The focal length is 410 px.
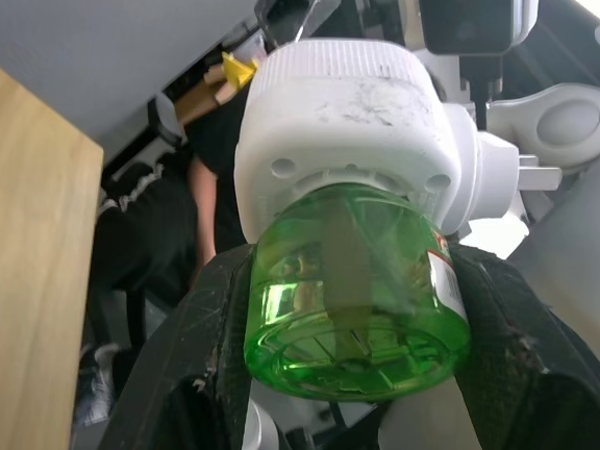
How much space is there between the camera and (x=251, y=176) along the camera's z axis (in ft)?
0.304

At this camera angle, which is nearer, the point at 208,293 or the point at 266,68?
the point at 208,293

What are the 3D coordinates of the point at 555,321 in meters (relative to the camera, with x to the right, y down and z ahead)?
(0.041, 0.015, 0.065)

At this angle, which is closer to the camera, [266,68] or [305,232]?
[305,232]

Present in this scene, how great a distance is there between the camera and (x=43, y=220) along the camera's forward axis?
35.9 cm

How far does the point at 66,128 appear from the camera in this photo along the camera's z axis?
499mm

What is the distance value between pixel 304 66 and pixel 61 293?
306mm

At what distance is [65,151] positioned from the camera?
0.461m

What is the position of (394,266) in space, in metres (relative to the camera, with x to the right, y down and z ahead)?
(0.016, 0.007, 0.070)

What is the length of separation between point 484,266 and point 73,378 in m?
0.296

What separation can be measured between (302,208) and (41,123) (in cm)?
48.0

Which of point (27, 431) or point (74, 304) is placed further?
point (74, 304)

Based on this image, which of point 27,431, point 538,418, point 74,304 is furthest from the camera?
point 74,304

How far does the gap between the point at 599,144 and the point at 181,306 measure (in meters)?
0.292

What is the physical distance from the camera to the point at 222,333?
65 millimetres

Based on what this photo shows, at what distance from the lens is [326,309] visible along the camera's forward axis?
0.213ft

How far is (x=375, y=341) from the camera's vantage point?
70 millimetres

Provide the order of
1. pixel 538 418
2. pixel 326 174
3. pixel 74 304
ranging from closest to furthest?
pixel 538 418 < pixel 326 174 < pixel 74 304

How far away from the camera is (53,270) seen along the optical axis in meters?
0.331

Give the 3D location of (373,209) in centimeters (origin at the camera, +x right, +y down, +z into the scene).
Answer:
(1.4, -0.3, 7.7)

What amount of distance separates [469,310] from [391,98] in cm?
4.7

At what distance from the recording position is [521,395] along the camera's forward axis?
2.40 inches
